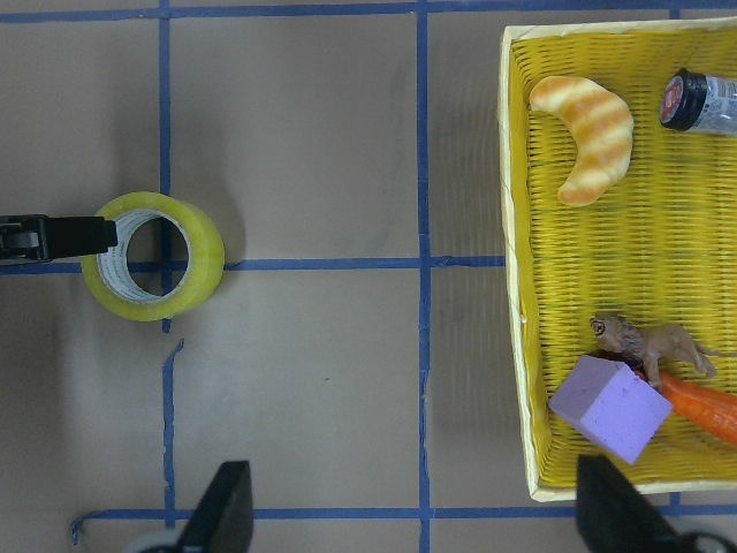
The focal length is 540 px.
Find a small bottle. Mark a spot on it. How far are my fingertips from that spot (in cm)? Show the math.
Where the fingertips would meet: pixel (410, 470), depth ≈ 16.0 cm
Small bottle: pixel (699, 103), depth ≈ 43.9 cm
Forward = object depth - fingertip depth = 43.9 - 16.0 = 27.9 cm
Right of the fingertips ≈ 26.0 cm
Down from the fingertips ≈ -20.2 cm
Distance = √(forward² + right² + down²) = √(27.9² + 26.0² + (-20.2)²) = 43.2 cm
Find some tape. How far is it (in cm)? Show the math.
Position in the image: (106, 273)
Opposite edges: (134, 319), (174, 199)
Apparent size = √((174 - 134)² + (319 - 199)²) = 126 px
Physical size ≈ 10.8 cm
Depth = focal length × physical size / apparent size = 540 × 10.8 / 126 = 46.3 cm
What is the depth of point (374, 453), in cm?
50.0
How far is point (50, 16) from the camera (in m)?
0.499
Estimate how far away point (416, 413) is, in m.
0.499
